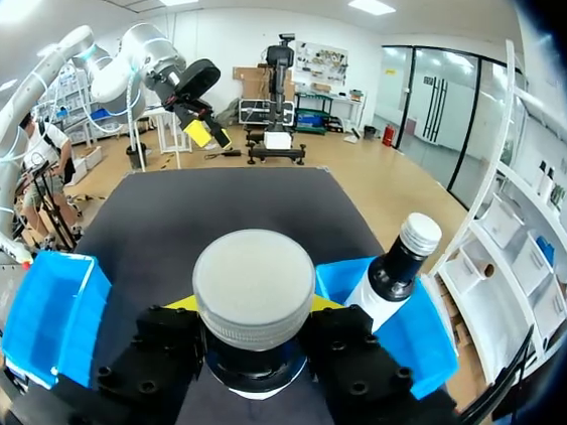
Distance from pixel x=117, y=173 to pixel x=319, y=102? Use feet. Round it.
12 feet.
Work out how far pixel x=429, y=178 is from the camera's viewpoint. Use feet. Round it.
9 feet.
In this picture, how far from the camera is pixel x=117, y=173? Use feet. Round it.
7 feet.
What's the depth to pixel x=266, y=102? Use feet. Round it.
10 feet.
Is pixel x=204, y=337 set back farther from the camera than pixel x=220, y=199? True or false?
False.
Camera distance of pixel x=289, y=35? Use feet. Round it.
6 feet.
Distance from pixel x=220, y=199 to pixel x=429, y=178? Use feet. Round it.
12 feet.
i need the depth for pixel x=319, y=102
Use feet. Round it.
12 feet.
